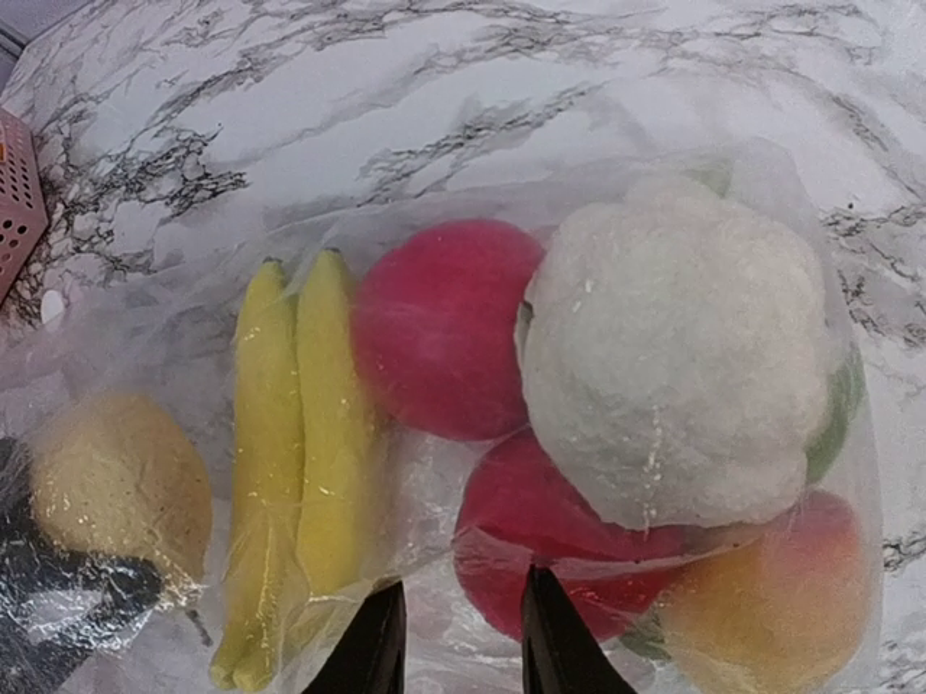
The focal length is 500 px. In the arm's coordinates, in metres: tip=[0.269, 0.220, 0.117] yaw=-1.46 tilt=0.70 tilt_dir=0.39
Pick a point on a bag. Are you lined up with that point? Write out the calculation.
Bag: pixel (593, 379)
Where the gripper would land if lowered vertically: (517, 518)
Gap right in the image ≈ 0.027 m
Gap up in the image ≈ 0.046 m
Image right, in the arm's axes = (cos(yaw), sin(yaw)) = (cos(-1.46), sin(-1.46)) = (0.111, -0.994)
Image up, in the arm's axes = (-sin(yaw), cos(yaw)) = (0.994, 0.111)
Move = gap right * image right + gap up * image up = 0.027 * (0.111, -0.994) + 0.046 * (0.994, 0.111) = (0.049, -0.022) m
New position = tip + move = (0.269, 0.220) + (0.049, -0.022) = (0.318, 0.198) m
Distance to move = sqrt(0.049^2 + (-0.022)^2) = 0.054 m
Lined up (within 0.02 m)? 0.054 >= 0.02, so no
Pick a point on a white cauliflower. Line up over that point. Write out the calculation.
White cauliflower: pixel (676, 343)
Where the gripper would land if lowered vertically: (517, 518)
Gap right in the image ≈ 0.047 m
Gap up in the image ≈ 0.052 m
Image right, in the arm's axes = (cos(yaw), sin(yaw)) = (cos(-1.46), sin(-1.46)) = (0.111, -0.994)
Image up, in the arm's axes = (-sin(yaw), cos(yaw)) = (0.994, 0.111)
Move = gap right * image right + gap up * image up = 0.047 * (0.111, -0.994) + 0.052 * (0.994, 0.111) = (0.057, -0.041) m
New position = tip + move = (0.269, 0.220) + (0.057, -0.041) = (0.326, 0.179) m
Distance to move = sqrt(0.057^2 + (-0.041)^2) = 0.070 m
Already lined up (within 0.02 m)? 0.070 >= 0.02, so no
